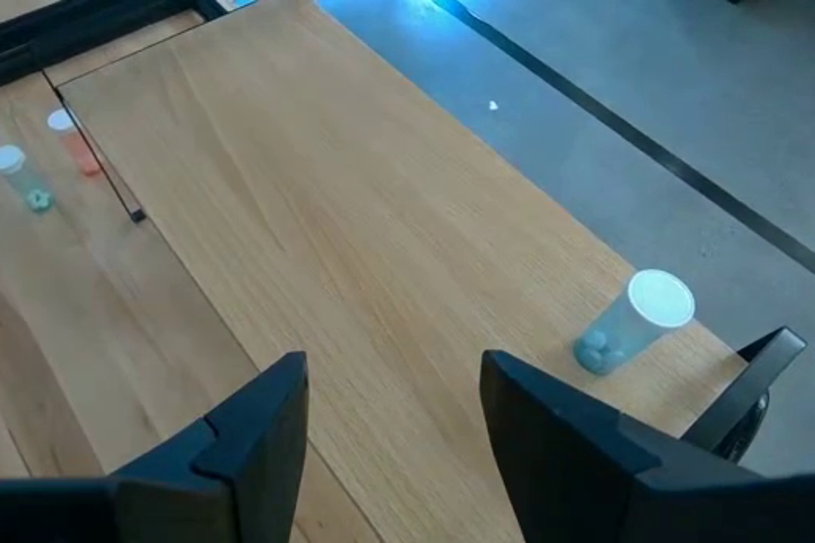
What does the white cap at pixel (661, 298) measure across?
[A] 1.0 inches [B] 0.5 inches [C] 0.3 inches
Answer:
A
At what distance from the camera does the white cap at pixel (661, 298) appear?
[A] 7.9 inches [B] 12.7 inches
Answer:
A
